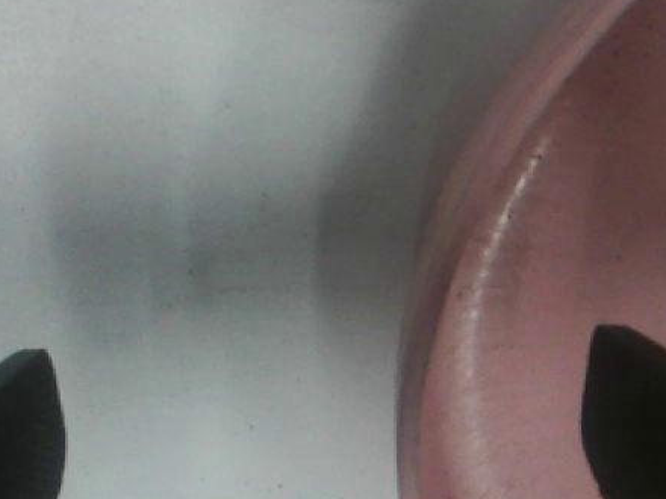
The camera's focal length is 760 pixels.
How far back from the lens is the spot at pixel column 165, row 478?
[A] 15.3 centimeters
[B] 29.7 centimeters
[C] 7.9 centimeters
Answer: A
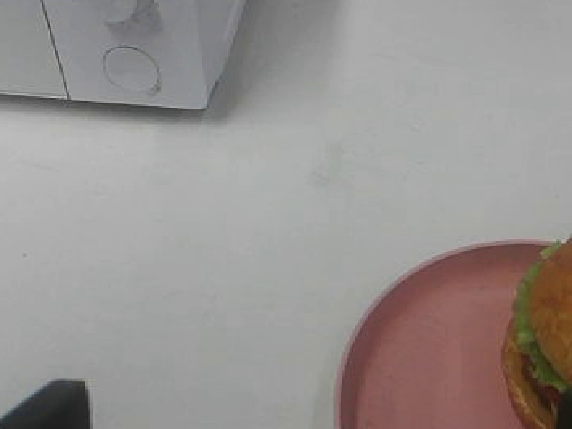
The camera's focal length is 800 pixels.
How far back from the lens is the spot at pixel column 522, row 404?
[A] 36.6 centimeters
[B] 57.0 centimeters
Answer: A
